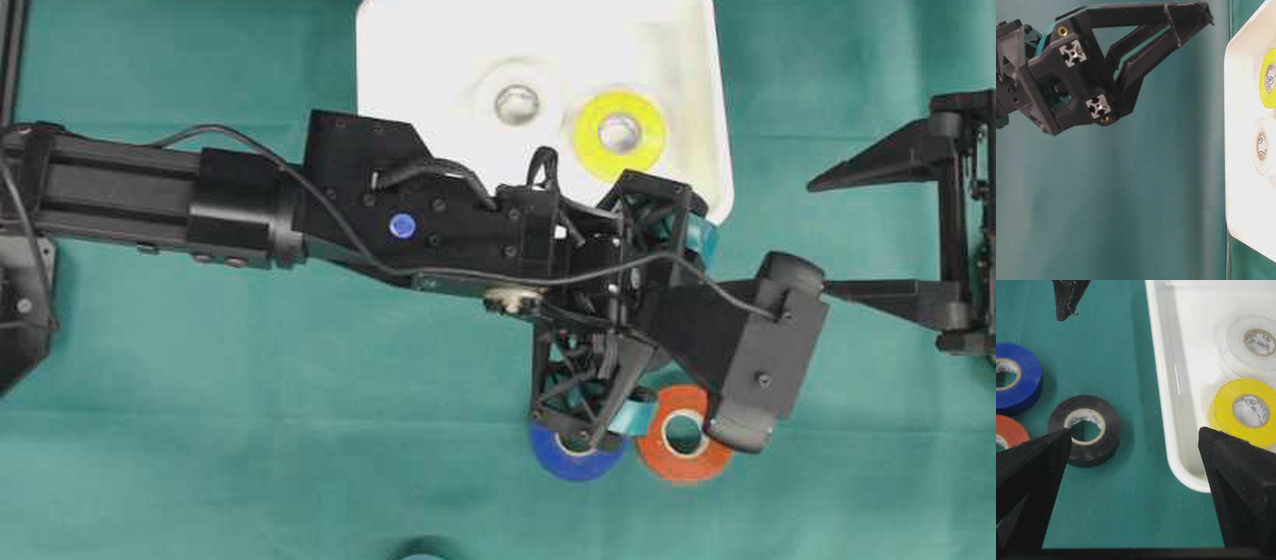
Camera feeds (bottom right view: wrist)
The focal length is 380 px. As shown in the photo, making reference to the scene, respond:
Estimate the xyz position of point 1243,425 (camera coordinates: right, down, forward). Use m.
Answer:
(0.099, 0.005, 0.349)

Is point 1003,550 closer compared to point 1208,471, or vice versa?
point 1003,550

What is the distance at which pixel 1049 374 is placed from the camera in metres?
0.38

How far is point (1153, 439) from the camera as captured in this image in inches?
14.08

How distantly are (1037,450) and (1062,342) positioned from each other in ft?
0.98

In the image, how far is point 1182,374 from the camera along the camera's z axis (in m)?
0.39

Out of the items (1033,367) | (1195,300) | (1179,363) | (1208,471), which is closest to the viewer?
(1208,471)

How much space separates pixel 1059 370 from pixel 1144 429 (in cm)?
10.7

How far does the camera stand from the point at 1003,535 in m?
0.12

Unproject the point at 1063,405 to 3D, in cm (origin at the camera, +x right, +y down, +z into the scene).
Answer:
(-6.6, -1.3, 34.4)

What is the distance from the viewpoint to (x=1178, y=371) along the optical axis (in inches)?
15.53

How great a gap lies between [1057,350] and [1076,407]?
8.3cm

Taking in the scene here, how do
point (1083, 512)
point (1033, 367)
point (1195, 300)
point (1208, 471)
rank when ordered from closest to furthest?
point (1208, 471) < point (1083, 512) < point (1033, 367) < point (1195, 300)

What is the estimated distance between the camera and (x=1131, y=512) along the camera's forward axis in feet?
1.06

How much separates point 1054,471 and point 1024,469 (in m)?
0.03

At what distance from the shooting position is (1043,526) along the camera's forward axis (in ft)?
0.41

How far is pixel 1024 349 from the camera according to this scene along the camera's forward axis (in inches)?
14.61

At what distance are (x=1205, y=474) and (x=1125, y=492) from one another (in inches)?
2.94

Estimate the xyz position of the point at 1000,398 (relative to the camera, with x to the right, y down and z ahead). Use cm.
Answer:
(-12.1, -2.0, 34.1)

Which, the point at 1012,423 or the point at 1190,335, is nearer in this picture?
the point at 1012,423

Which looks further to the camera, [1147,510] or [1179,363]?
[1179,363]

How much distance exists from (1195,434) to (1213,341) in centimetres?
11.8

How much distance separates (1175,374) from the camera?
39.2 centimetres
